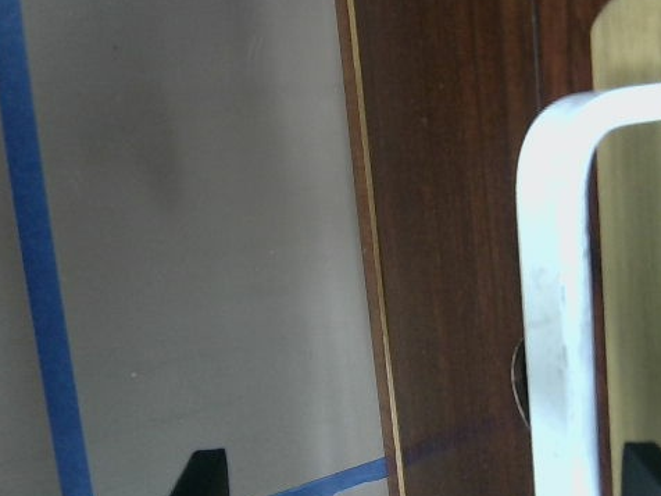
Please tell me the depth of the pale bent handle at (556, 310) as seen from the camera. Use millimetres. No need to be exact. -> 125 mm
What distance is the brass plate at (654, 242) from the camera at (millimetres)? No need to be exact. -> 135 mm
please estimate depth for the surface at (28, 225)
Use millimetres. No need to be exact. -> 226 mm
Depth of the surface at (528, 278) from the viewer (millimetres)? No need to be exact. -> 128 mm
Which has the lower depth value, the surface at (99, 282) or the surface at (574, 313)? -> the surface at (574, 313)
ok so the surface at (227, 124) and the surface at (589, 285), which one is further away from the camera in this shot -> the surface at (227, 124)
The surface at (339, 414) is how far from the camera (millimetres)? No need to be exact. -> 284 mm
